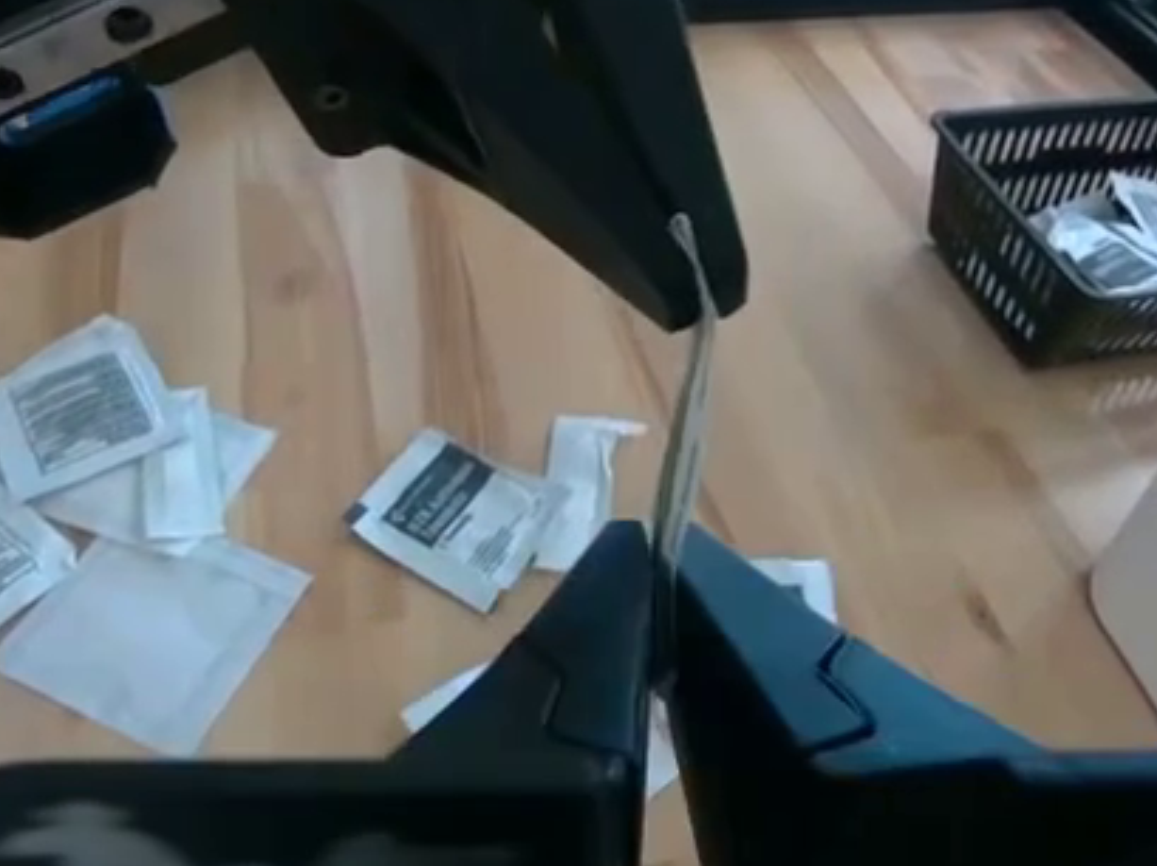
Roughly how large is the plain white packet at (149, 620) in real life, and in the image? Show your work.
Real size ≈ 5.5 cm
Edges: (86, 714), (204, 541)
Size in the image = √((204 − 86)² + (714 − 541)²) = 209 px
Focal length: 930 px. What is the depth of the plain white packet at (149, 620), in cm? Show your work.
Depth = focal length × real size ÷ size in the image = 930 × 5.5 ÷ 209 = 24.5 cm
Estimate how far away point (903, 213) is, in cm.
41.5
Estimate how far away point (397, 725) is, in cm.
24.6
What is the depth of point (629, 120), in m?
0.10
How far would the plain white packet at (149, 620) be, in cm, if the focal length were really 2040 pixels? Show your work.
Depth = focal length × real size ÷ size in the image = 2040 × 5.5 ÷ 209 = 53.7 cm
